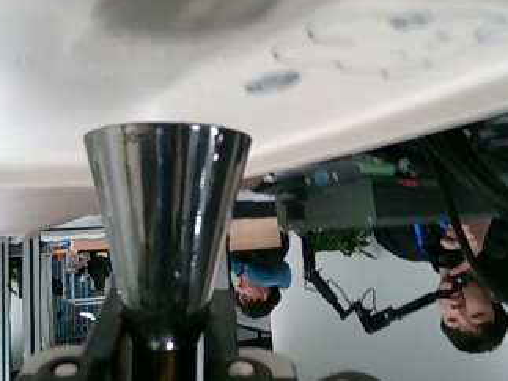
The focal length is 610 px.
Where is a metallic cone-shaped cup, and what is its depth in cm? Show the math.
Pixel: (167, 177)
Opposite edges: (167, 123), (167, 348)
Size in the image = 348 - 123 = 225 px
Real size ≈ 4.9 cm
Depth = focal length × real size / size in the image = 610 × 4.9 / 225 = 13.3 cm
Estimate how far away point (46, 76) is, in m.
0.180
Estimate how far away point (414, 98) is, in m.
0.248
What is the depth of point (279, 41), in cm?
16.7
